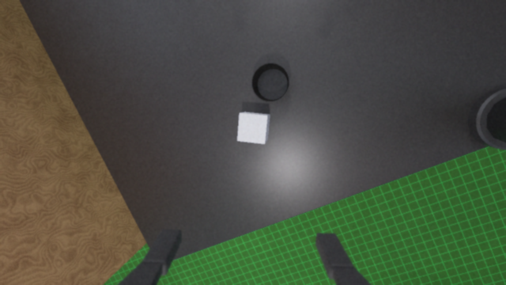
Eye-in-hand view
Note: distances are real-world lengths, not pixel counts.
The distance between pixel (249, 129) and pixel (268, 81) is 4 in.
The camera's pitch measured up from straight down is 13 deg.
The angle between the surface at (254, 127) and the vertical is 90 deg.
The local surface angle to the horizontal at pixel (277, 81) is 0 deg.
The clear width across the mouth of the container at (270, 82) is 2 in.
